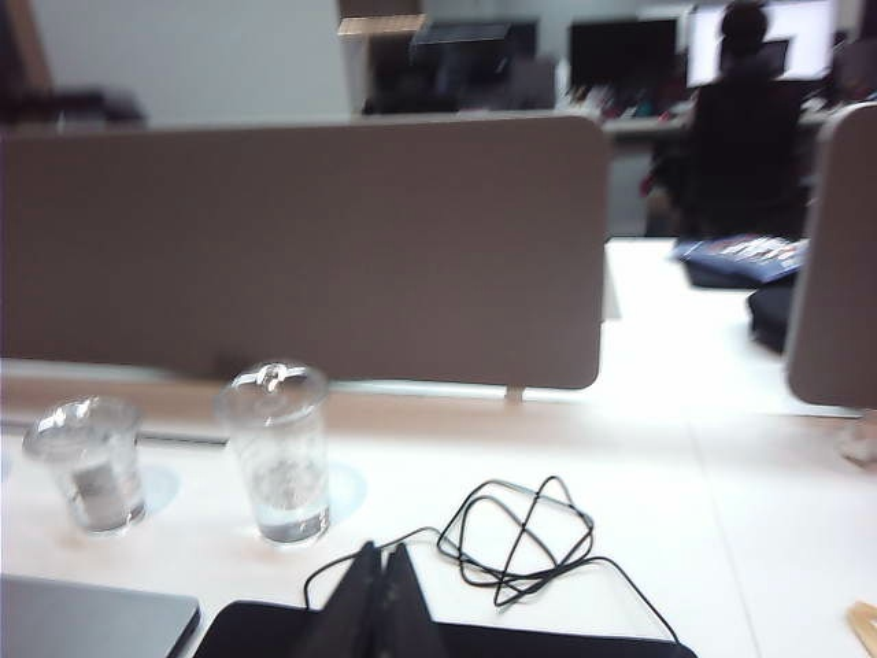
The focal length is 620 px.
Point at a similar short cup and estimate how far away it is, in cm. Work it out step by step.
Location: (84, 439)
Edge pixels: (79, 401), (87, 531)
Span in the image = √((87 − 79)² + (531 − 401)²) = 130 px
Physical span ≈ 12.0 cm
Depth = focal length × physical span ÷ span in the image = 620 × 12.0 ÷ 130 = 57.2 cm
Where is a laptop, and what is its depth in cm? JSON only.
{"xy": [52, 617], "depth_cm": 47.4}
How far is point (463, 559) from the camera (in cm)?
53.3
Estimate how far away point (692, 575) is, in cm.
51.3
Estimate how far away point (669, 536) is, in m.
0.553
